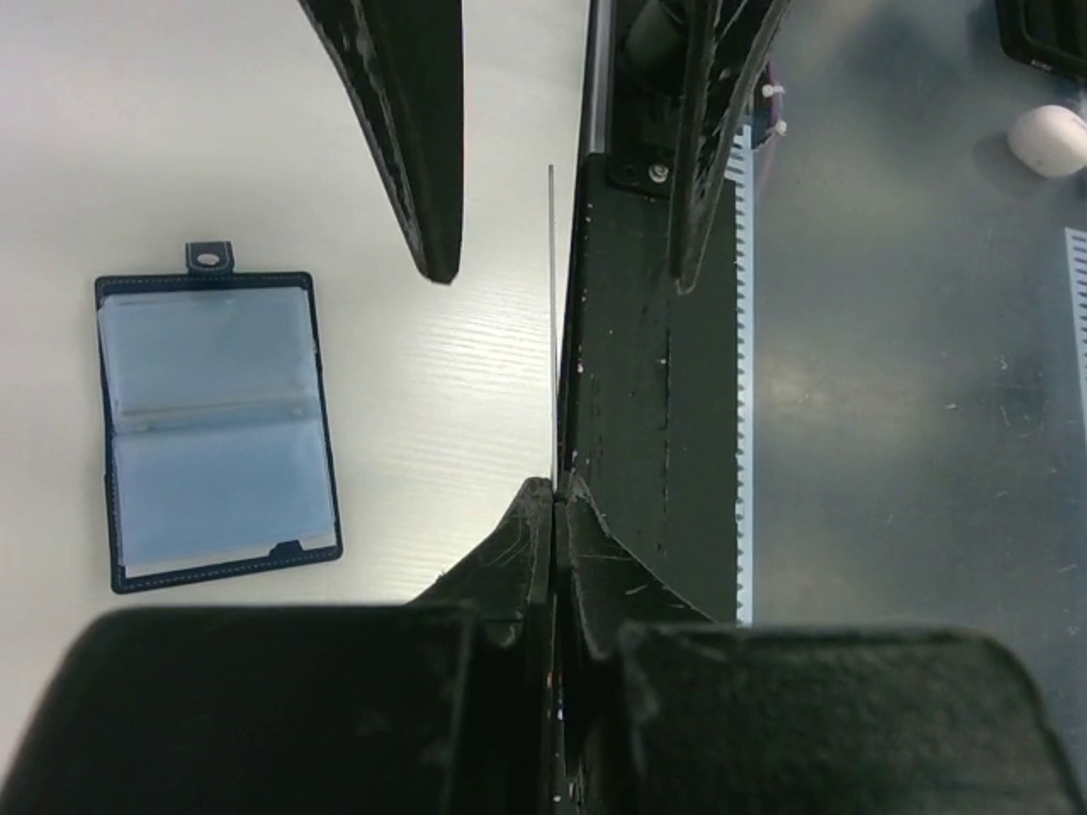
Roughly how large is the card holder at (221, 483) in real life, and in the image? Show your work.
Real size: about 17.1 cm
Edge pixels: (190, 244), (227, 575)
Size in the image = sqrt((227 - 190)^2 + (575 - 244)^2) = 333 px
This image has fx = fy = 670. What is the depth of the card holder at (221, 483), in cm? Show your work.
Depth = focal length * real size / size in the image = 670 * 17.1 / 333 = 34.4 cm
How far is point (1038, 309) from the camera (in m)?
0.573
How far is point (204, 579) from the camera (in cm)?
31.9
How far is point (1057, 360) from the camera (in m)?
0.569
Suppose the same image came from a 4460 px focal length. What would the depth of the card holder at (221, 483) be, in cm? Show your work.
Depth = focal length * real size / size in the image = 4460 * 17.1 / 333 = 229.0 cm
